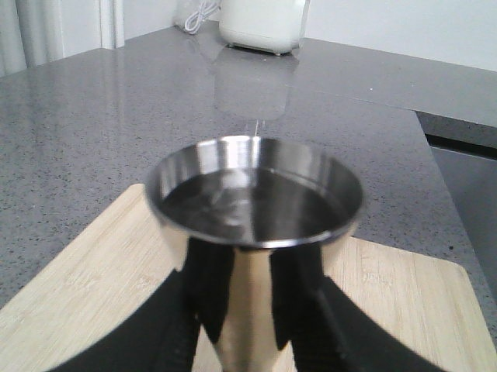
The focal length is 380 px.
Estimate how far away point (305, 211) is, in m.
0.100
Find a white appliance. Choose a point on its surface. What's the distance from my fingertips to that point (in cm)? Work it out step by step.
Where the fingertips would meet: at (247, 279), depth ≈ 11.6 cm
White appliance: at (262, 25), depth ≈ 90.8 cm
Ahead = object depth − fingertip depth = 90.8 − 11.6 = 79.2 cm
Right of the fingertips ≈ 3.3 cm
Down from the fingertips ≈ -37.6 cm
Distance = √(ahead² + right² + down²) = √(79.2² + 3.3² + (-37.6)²) = 87.7 cm
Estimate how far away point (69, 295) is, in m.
0.224
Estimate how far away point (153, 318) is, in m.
0.077
